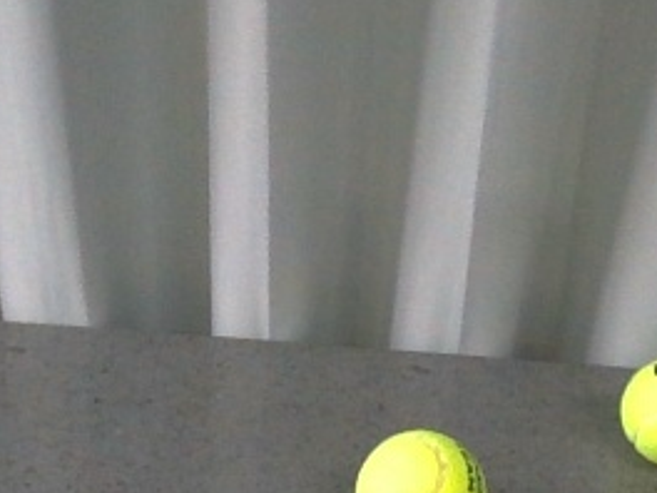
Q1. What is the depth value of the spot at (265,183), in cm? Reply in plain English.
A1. Measured from the camera, the spot at (265,183) is 66.4 cm away.

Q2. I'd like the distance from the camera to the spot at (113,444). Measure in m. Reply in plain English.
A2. The distance from the camera to the spot at (113,444) is 0.584 m.

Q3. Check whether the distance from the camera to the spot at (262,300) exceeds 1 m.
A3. nope

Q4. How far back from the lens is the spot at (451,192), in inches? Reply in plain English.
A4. The spot at (451,192) is at a depth of 26.3 in.

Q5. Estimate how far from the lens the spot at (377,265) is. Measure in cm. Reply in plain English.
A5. The camera is separated from the spot at (377,265) by 71.3 cm.

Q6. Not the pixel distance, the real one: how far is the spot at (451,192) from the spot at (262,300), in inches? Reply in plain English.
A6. The distance from the spot at (451,192) to the spot at (262,300) is 5.9 in.

